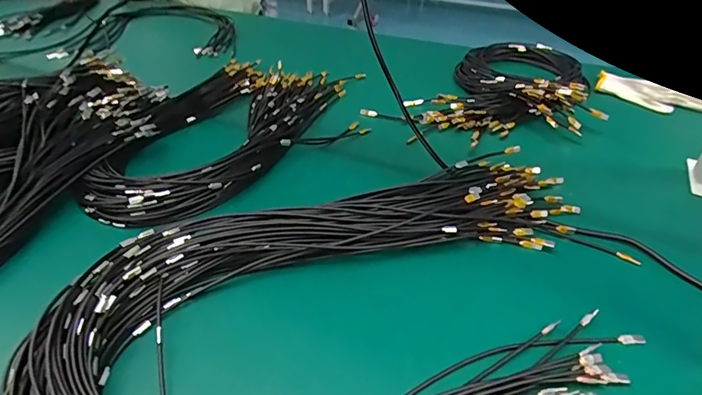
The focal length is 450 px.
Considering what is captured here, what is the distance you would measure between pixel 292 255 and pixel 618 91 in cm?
73.5

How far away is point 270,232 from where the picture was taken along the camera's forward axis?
1.601ft

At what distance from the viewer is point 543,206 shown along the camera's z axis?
1.837ft

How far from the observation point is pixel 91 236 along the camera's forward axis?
0.557 meters

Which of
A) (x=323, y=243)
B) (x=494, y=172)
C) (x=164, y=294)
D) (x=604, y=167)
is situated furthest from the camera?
(x=604, y=167)

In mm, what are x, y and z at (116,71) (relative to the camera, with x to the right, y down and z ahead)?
(-422, -227, 811)

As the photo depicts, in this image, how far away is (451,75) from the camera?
93.4 cm

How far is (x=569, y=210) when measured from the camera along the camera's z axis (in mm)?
562

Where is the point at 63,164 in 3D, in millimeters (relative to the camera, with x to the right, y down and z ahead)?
(-381, -43, 596)

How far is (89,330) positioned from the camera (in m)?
0.376

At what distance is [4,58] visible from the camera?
1.004 meters

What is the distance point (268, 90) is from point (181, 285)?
48.7 centimetres

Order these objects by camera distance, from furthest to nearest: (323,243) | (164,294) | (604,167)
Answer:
(604,167) > (323,243) > (164,294)

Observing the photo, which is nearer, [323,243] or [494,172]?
[323,243]

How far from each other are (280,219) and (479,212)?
230 mm

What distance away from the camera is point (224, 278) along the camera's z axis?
1.544 ft

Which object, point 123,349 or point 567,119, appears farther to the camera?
point 567,119

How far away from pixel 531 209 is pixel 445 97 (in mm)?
290

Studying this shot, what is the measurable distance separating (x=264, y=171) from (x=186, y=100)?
0.834 feet

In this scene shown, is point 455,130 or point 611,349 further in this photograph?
point 455,130

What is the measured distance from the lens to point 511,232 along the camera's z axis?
519mm

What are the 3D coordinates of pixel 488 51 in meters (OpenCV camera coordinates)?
(0.312, -0.332, 1.023)

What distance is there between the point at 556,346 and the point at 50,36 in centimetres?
134.9
